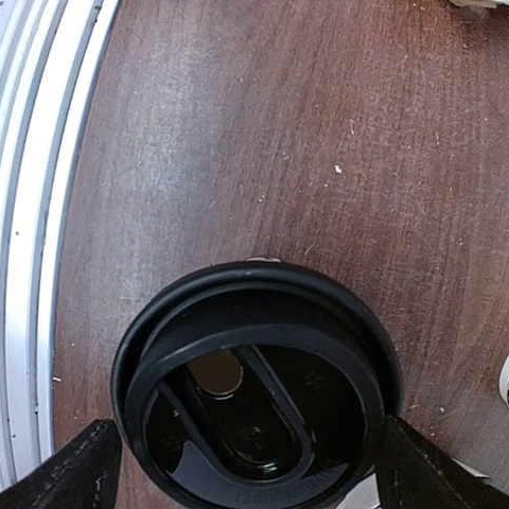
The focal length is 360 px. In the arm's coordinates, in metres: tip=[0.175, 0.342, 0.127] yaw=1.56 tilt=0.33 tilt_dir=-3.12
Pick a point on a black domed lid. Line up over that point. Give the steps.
Black domed lid: at (251, 387)
Going straight down, the gripper lands at: (246, 439)
Offset right in the picture ≈ 0.002 m
Offset up in the picture ≈ 0.017 m
Picture right, in the arm's axes = (cos(yaw), sin(yaw)) = (cos(1.56), sin(1.56)) = (0.011, 1.000)
Picture up, in the arm's axes = (-sin(yaw), cos(yaw)) = (-1.000, 0.011)
Move = offset right * picture right + offset up * picture up = 0.002 * (0.011, 1.000) + 0.017 * (-1.000, 0.011) = (-0.017, 0.002) m
New position = tip + move = (0.175, 0.342) + (-0.017, 0.002) = (0.158, 0.344) m
Distance to move = sqrt((-0.017)^2 + 0.002^2) = 0.017 m
Lined up already (within 0.02 m)? 0.017 < 0.02, so yes
